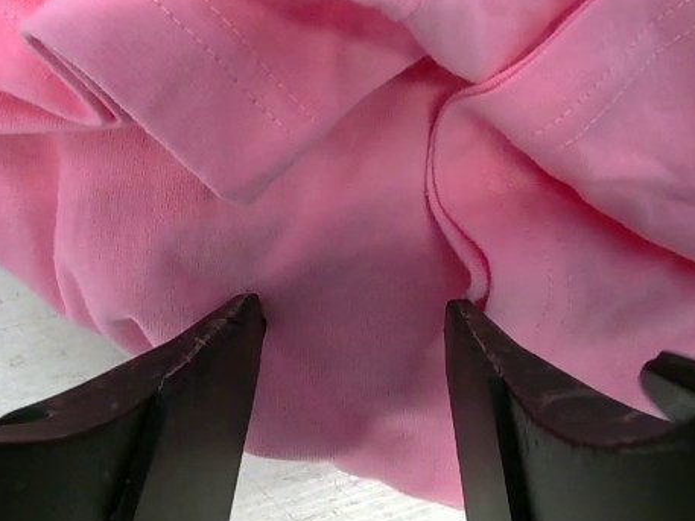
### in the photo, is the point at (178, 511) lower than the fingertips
Yes

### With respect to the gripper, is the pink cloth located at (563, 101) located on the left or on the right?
Right

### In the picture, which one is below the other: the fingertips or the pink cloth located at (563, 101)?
The fingertips

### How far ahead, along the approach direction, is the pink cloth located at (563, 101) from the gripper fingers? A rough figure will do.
Roughly 2cm

